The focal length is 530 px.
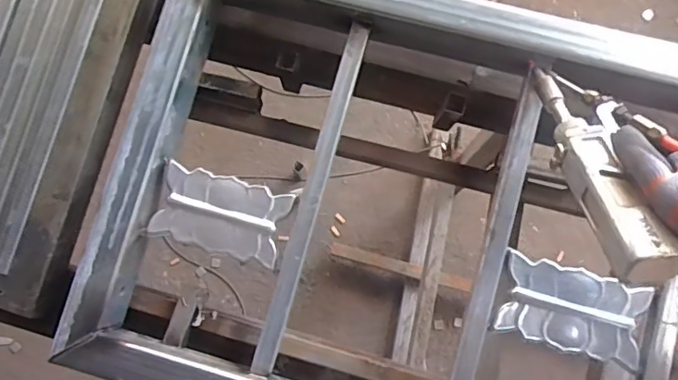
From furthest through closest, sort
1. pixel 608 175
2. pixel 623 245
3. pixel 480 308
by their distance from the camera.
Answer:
pixel 480 308
pixel 608 175
pixel 623 245

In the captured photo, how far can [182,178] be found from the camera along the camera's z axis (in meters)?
0.536

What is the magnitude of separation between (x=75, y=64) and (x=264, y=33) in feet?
0.712

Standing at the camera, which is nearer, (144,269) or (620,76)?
(620,76)

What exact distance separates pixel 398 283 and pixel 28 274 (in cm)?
96.1

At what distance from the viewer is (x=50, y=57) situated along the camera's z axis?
0.619 m

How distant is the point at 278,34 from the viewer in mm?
636

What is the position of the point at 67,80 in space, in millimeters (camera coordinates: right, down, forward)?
(-308, -122, 596)

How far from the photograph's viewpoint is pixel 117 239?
50.7cm

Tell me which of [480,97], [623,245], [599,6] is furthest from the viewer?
[599,6]

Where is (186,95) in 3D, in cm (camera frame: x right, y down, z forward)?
(-16.6, -10.1, 57.6)

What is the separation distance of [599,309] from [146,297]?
45.7cm

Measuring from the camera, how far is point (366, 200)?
57.53 inches

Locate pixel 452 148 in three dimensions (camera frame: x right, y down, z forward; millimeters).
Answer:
(252, -91, 1228)

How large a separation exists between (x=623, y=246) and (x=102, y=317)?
449mm

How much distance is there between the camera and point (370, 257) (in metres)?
1.364

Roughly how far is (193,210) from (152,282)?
969 mm

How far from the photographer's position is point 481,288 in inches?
19.77

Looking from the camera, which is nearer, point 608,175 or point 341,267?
point 608,175

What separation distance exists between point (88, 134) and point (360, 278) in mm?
898

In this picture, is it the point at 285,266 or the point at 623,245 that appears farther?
the point at 285,266

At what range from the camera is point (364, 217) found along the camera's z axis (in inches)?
57.06

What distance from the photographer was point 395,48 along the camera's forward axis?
0.600 m
